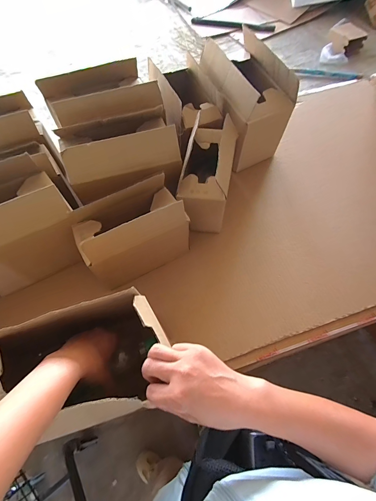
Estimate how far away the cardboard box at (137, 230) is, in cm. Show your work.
Edges: (80, 255), (184, 209)
Physical span ≈ 22.6 cm
Span in the image = √((184 - 80)² + (255 - 209)²) = 114 px
Focal length ≈ 260 px
Distance from the camera = focal length · physical span / span in the image = 260 · 22.6 / 114 = 51.5 cm
